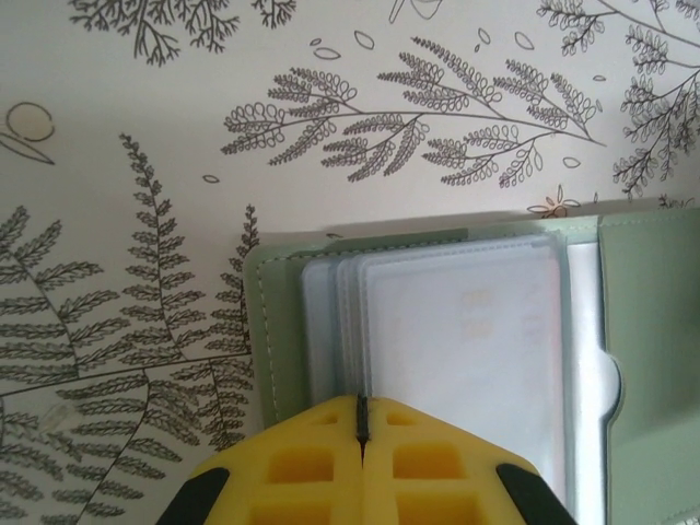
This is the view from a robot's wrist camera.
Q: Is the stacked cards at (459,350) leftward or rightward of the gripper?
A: Easy: right.
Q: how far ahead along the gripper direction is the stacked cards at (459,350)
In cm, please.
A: Still 1.5 centimeters.
